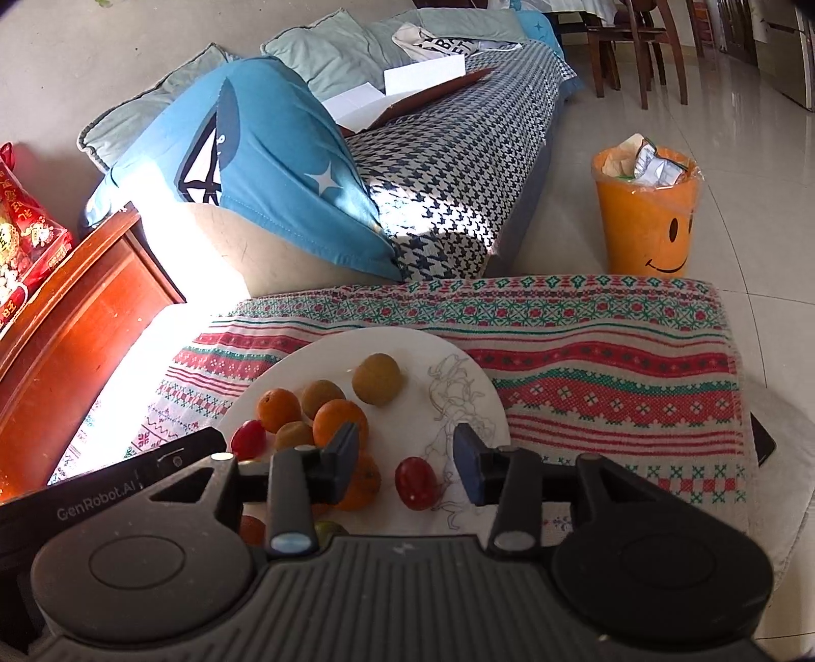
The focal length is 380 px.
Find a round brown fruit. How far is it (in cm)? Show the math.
Location: (377, 379)
Edge pixels: (360, 363), (395, 398)
Apparent size = sqrt((395 - 360)^2 + (398 - 363)^2) = 49 px
Real size ≈ 2.9 cm
Distance = focal length * real size / apparent size = 380 * 2.9 / 49 = 22.5 cm
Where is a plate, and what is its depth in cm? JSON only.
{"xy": [433, 366], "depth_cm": 22.2}
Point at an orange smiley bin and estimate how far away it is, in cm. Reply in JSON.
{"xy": [647, 218], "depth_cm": 47.3}
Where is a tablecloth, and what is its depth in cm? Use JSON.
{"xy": [611, 387], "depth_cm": 17.5}
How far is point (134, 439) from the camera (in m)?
0.298
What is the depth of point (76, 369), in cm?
33.8
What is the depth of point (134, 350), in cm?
40.1
